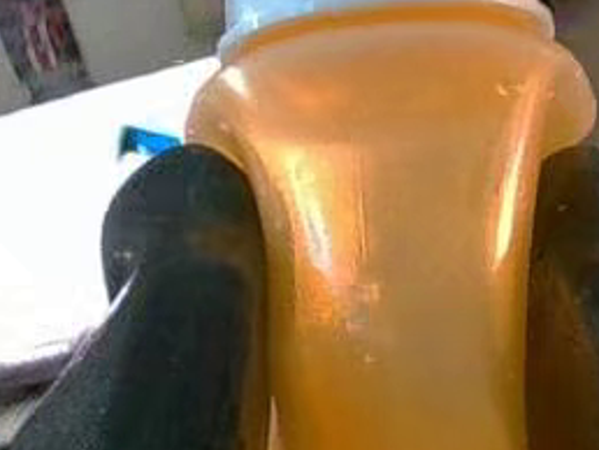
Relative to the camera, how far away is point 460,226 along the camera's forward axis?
83 mm

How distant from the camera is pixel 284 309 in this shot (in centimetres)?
8.5

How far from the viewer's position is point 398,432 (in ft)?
0.269

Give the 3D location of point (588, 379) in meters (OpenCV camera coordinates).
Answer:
(0.022, 0.012, 0.071)

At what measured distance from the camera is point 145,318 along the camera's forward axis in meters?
0.069

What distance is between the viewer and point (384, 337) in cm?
8.3

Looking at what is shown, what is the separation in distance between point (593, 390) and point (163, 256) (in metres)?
0.035

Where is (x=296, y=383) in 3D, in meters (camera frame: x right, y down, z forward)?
(0.000, 0.014, 0.084)

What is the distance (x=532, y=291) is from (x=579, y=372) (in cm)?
1.2

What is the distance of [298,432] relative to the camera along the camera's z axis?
84 mm

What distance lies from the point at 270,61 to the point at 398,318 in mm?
28

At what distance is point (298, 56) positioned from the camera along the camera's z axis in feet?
0.295

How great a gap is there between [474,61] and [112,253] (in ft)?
0.122

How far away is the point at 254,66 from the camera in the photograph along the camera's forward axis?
0.306 ft

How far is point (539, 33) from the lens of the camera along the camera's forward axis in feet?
0.304

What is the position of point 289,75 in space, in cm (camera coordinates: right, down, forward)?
(-0.1, -1.4, 9.0)

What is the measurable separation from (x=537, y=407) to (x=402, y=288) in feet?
0.050
